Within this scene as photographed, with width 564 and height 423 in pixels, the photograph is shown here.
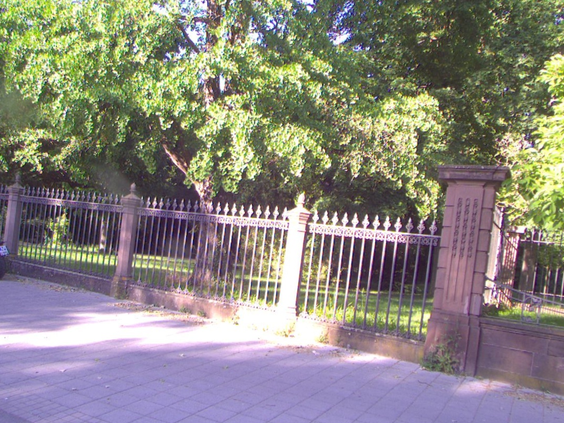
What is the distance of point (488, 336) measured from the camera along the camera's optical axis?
705 cm

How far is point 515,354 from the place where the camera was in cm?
690

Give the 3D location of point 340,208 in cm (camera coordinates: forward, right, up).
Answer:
(2433, 268, 9)

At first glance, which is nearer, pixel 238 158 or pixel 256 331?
pixel 256 331

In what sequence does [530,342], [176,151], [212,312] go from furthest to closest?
[176,151] > [212,312] > [530,342]

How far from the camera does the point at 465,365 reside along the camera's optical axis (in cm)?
701

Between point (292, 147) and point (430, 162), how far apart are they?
566 centimetres

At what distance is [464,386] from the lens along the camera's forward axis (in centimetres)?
647

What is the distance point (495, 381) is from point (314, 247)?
3.15 m

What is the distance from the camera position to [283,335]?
322 inches

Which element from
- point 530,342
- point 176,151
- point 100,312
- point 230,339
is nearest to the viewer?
point 530,342

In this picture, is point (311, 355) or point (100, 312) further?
point (100, 312)

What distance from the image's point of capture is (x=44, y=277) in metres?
11.0

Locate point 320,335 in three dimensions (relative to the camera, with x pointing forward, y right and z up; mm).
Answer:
(8086, 586, -1872)

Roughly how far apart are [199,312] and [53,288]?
349 cm

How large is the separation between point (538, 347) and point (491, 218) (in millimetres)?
1694

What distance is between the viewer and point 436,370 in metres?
7.09

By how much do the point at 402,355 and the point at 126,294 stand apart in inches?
212

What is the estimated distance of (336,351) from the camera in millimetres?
7548

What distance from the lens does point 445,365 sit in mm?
7091

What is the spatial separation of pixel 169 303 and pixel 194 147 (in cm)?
353

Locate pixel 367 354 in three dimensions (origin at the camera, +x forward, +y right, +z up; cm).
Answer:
(766, 126, -205)

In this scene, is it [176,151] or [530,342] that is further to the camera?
[176,151]
